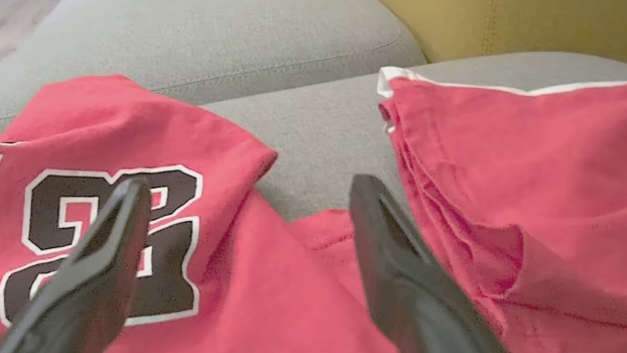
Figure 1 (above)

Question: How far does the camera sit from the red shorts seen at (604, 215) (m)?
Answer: 0.194

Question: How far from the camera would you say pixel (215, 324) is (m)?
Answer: 0.180

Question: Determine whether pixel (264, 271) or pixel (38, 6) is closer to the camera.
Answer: pixel (264, 271)

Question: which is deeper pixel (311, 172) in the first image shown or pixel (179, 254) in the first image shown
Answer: pixel (311, 172) in the first image shown

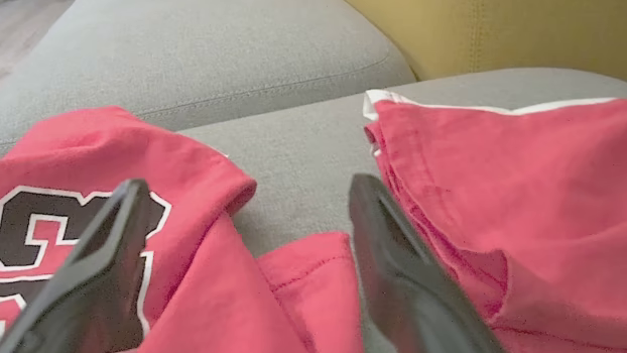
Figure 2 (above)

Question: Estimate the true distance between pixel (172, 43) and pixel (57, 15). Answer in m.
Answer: 2.399

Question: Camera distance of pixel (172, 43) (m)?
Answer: 0.616

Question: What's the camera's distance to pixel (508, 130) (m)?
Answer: 0.264

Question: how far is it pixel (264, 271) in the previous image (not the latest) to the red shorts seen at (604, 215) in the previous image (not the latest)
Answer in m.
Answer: 0.125

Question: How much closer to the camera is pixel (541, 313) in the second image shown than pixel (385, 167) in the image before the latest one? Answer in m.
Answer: 0.115

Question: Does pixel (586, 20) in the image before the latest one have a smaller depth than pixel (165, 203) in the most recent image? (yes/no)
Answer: no

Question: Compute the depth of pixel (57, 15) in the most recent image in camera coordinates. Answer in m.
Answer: 2.545

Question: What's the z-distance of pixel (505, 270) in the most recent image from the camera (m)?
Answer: 0.177

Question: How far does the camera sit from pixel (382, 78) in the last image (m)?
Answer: 0.579

